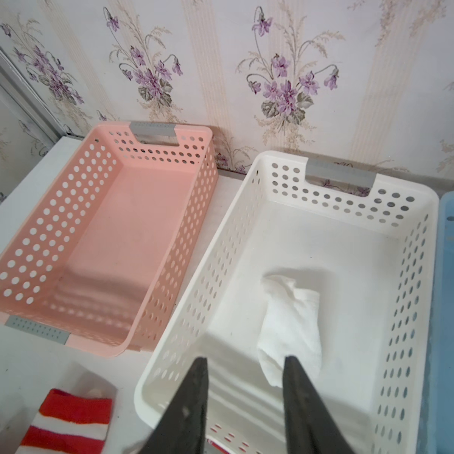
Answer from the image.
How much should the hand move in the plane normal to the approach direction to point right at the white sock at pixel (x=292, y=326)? The gripper should go 52 millimetres right and 119 millimetres down.
